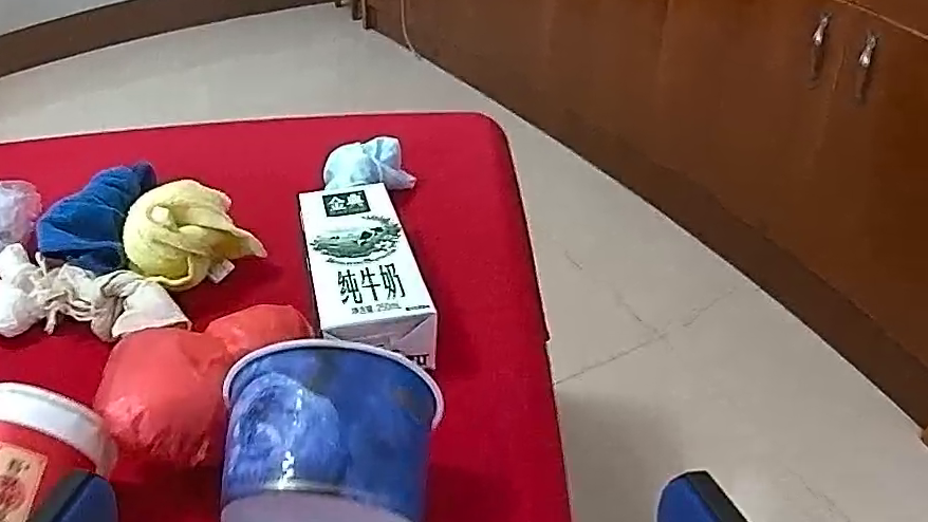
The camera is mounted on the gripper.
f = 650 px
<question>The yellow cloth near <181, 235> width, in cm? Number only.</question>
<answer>6.4</answer>
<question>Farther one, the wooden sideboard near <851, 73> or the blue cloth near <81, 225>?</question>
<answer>wooden sideboard</answer>
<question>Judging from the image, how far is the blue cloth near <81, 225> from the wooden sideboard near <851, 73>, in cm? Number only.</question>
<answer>100.9</answer>
